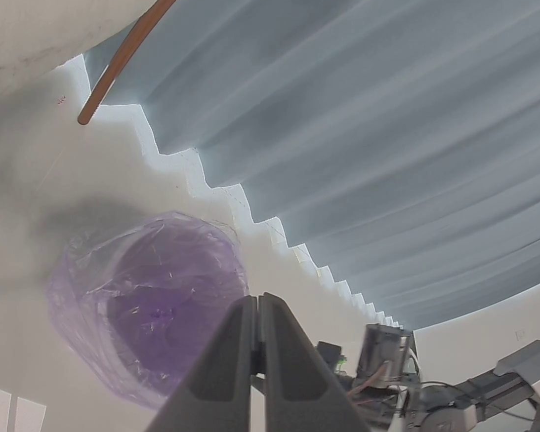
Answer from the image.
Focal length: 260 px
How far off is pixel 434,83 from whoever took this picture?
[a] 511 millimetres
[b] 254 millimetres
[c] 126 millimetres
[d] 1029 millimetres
a
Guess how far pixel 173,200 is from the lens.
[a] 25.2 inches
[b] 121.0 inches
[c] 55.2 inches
a
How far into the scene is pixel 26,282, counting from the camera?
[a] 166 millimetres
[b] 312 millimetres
b
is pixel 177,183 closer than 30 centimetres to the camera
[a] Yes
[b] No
b
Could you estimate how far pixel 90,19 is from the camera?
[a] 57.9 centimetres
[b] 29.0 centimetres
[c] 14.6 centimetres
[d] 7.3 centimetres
d
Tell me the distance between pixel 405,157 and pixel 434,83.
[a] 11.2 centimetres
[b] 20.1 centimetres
b
